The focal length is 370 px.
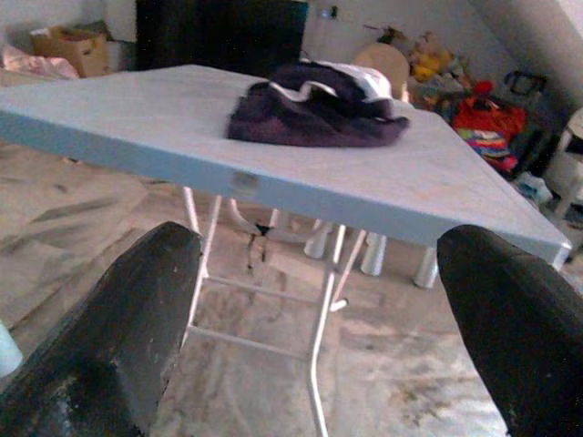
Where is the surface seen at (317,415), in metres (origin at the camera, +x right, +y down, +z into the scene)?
(0.060, 0.472, 0.868)

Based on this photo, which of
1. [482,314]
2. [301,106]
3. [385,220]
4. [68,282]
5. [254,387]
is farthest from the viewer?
[68,282]

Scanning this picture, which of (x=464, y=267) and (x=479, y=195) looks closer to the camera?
(x=464, y=267)

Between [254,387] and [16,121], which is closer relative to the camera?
[16,121]

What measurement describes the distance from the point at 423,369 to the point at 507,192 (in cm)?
79.4

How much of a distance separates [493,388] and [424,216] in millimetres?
368

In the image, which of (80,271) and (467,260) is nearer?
(467,260)

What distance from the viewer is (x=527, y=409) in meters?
0.067

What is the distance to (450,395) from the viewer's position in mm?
1066

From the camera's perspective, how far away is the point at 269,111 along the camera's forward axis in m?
0.545

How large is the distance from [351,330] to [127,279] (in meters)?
1.234

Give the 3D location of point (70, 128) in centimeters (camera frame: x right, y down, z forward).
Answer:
(-28.1, -11.0, 46.7)

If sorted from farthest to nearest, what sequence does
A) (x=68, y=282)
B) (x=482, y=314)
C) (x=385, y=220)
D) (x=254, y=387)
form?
(x=68, y=282), (x=254, y=387), (x=385, y=220), (x=482, y=314)

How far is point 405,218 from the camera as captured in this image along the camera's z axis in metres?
0.431

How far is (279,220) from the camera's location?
1003mm

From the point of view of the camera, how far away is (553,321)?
2.44 inches

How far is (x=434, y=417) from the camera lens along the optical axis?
0.996 meters

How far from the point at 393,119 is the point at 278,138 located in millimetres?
233

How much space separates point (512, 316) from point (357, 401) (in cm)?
105.8

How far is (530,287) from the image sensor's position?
68mm

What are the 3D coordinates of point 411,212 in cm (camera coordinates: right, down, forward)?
(13.8, -0.3, 42.6)

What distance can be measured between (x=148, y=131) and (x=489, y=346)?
0.503 metres

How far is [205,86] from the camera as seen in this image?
789 mm
